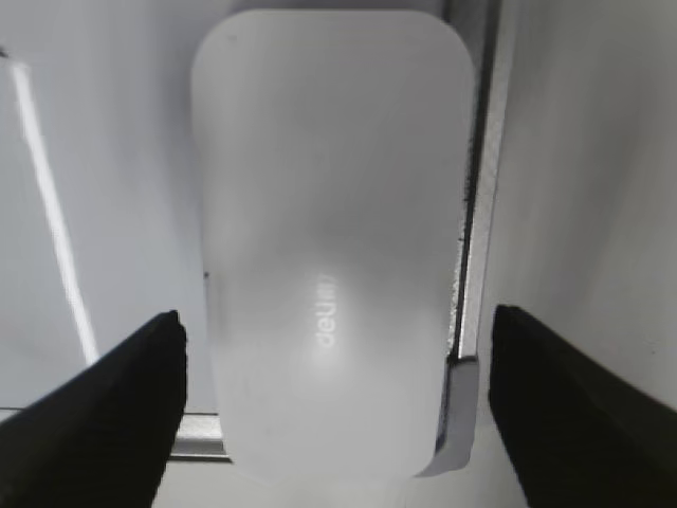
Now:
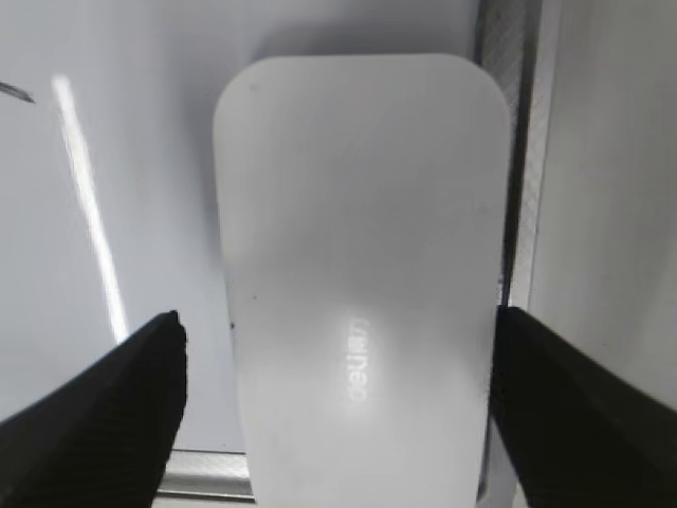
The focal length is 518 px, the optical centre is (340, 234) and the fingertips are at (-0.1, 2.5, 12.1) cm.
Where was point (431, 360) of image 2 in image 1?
[396, 306]
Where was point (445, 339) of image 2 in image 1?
[410, 287]
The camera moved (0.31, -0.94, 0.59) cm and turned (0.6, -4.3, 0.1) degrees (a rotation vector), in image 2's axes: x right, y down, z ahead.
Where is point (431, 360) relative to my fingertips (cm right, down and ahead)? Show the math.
Same point in image 1: (396, 306)
Lens distortion: small
Without the rotation = (396, 306) rotated by (-0.6, 4.3, -0.1) degrees = (436, 312)
Shift in y = 312 - 360 = -48 px
Pixels from centre = 312 - 234 = 78 px
Depth = (focal length · move down - pixels from centre · move ahead) / shift = (518 · (-0.94) - 78 · 0.59) / (-48) = (-486.92 - 46.02) / (-48) = -532.94 / (-48) = 11.1 cm
Right of the camera = (x - centre x) · depth / focal length = (431 - 340) · 11.1 / 518 = 1.9 cm
Down from the camera = (y - centre y) · depth / focal length = (360 - 234) · 11.1 / 518 = 2.7 cm
From the fingertips = (right, down, depth) - fingertips = (1.9, 2.7, 11.1) - (-0.1, 2.5, 12.1) = (2.0, 0.2, -1.0) cm
Is that point where the fingertips would close? maybe
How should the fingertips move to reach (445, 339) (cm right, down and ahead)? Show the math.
Same point in image 1: (410, 287)
Lens distortion: small
Without the rotation = (410, 287) rotated by (-0.6, 4.3, -0.1) degrees = (450, 293)
Shift in y = 293 - 339 = -46 px
Pixels from centre = 293 - 234 = 59 px
Depth = (focal length · move down - pixels from centre · move ahead) / shift = (518 · (-0.94) - 59 · 0.59) / (-46) = (-486.92 - 34.81) / (-46) = -521.73 / (-46) = 11.3 cm
Right of the camera = (x - centre x) · depth / focal length = (445 - 340) · 11.3 / 518 = 2.3 cm
Down from the camera = (y - centre y) · depth / focal length = (339 - 234) · 11.3 / 518 = 2.3 cm
From the fingertips = (right, down, depth) - fingertips = (2.3, 2.3, 11.3) - (-0.1, 2.5, 12.1) = (2.4, -0.2, -0.8) cm
Is that point where the fingertips would close? maybe
